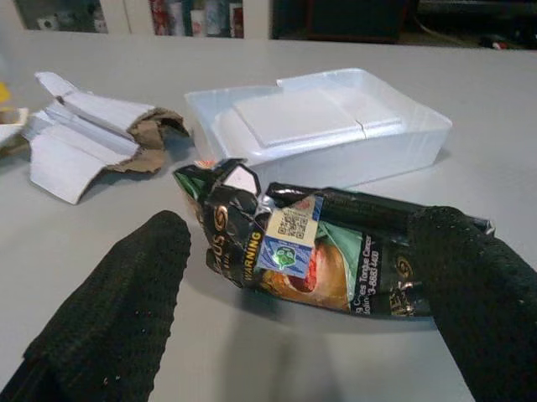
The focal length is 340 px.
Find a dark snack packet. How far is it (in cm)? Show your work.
Pixel: (323, 247)
Endpoints: (287, 299), (316, 188)
Size in pixels = sqrt((316 - 287)^2 + (299 - 188)^2) = 115 px
Physical size: about 4.7 cm
Distance = focal length * physical size / size in pixels = 340 * 4.7 / 115 = 13.9 cm
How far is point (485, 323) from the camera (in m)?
0.07
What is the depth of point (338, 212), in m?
0.14
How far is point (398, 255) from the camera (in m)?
0.13
